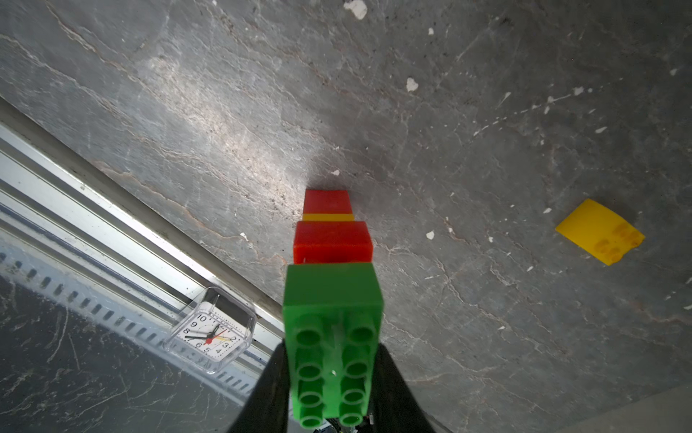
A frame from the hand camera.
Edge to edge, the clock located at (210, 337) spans 57 millimeters.
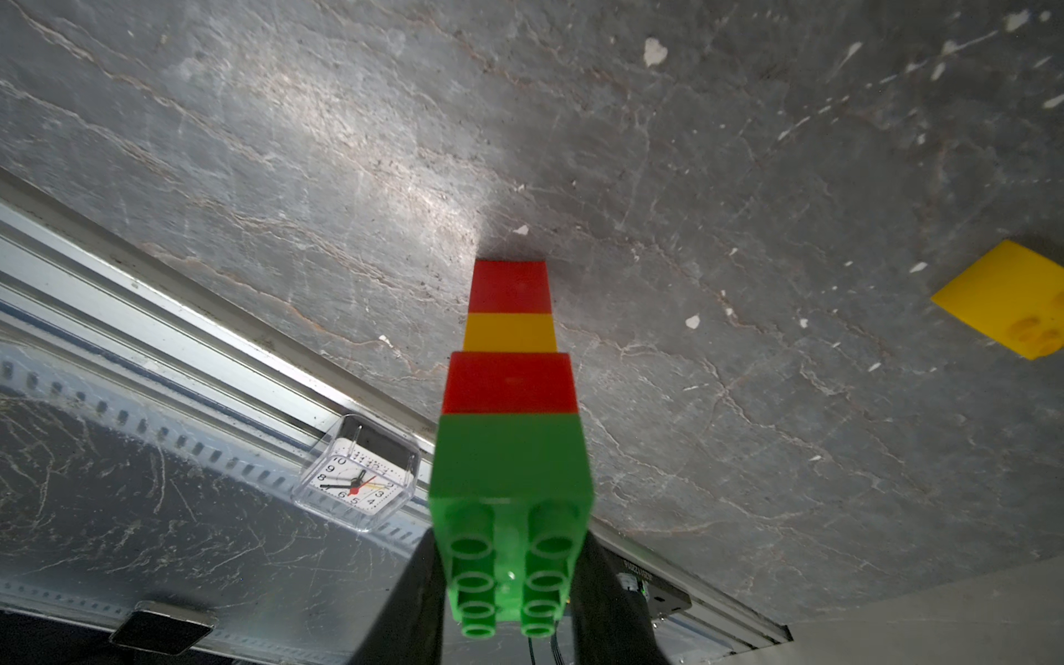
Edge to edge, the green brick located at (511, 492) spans 31 millimeters.
